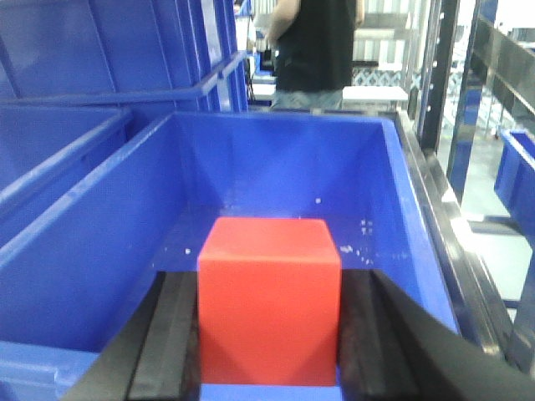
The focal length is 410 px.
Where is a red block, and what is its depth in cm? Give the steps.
Location: (269, 296)
Endpoints: (198, 300), (339, 303)
Size in the image = sqrt((339 - 198)**2 + (303 - 300)**2) = 141 px
Real size ~ 3.5 cm
Depth = focal length * real size / size in the image = 410 * 3.5 / 141 = 10.2 cm
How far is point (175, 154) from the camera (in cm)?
66.8
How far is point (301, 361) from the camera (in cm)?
10.8
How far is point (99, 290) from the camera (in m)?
0.46
